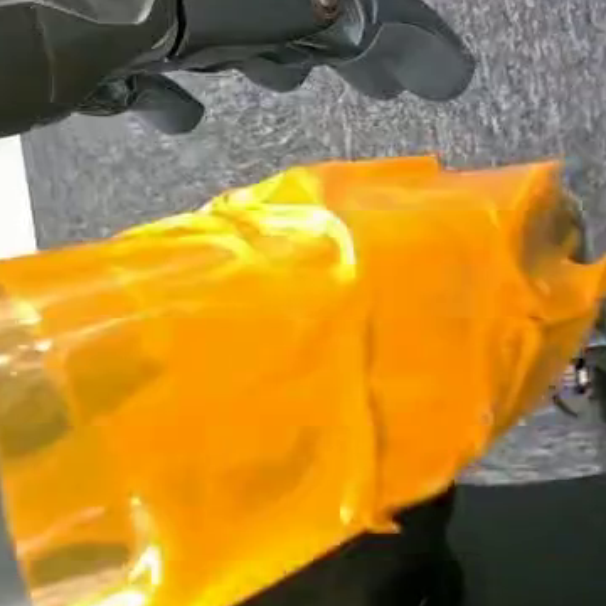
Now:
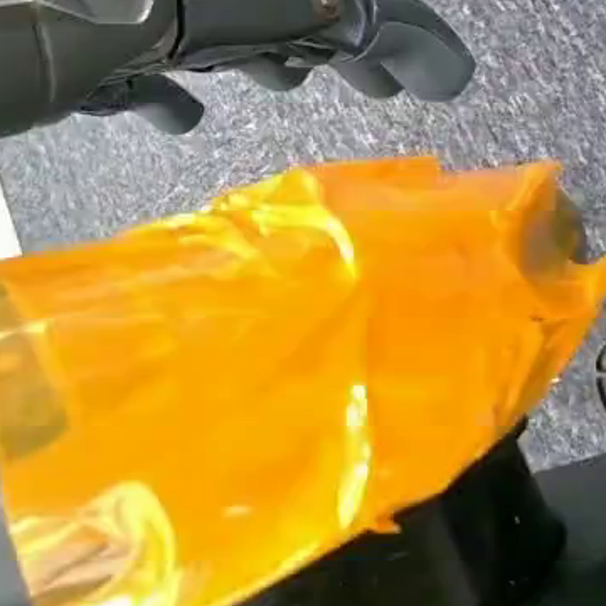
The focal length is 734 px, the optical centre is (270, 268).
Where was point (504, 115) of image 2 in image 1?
[525, 60]
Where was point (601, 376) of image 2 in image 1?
hidden
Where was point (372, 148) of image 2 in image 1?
hidden
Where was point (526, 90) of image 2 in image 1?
[554, 40]
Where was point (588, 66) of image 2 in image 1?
out of view
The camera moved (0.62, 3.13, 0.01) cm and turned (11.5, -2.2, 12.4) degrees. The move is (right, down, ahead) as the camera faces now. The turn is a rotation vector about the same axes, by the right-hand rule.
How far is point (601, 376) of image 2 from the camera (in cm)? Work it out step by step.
In image 1: hidden, so can't triangulate
Depth by eye ≈ 50.9 cm
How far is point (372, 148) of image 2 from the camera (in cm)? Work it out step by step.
In image 1: hidden, so can't triangulate
Depth by eye ≈ 62.2 cm
